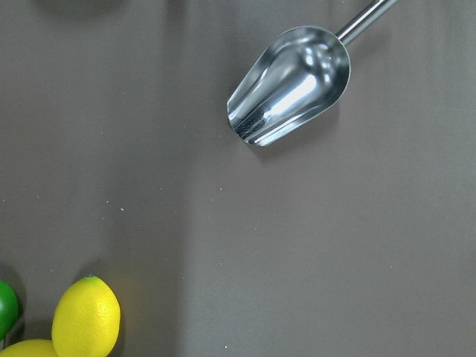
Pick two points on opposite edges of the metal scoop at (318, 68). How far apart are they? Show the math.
True size ≈ 9.2 cm
Opposite edges: (283, 33), (342, 92)
Size in pixels = sqrt((342 - 283)^2 + (92 - 33)^2) = 83 px
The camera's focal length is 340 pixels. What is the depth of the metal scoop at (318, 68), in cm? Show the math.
Distance from the camera = focal length * true size / size in pixels = 340 * 9.2 / 83 = 37.7 cm
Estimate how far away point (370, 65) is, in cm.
41.3
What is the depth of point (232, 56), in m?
0.41
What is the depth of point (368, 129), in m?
0.41
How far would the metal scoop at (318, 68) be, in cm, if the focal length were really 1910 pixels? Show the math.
Distance from the camera = focal length * true size / size in pixels = 1910 * 9.2 / 83 = 211.7 cm
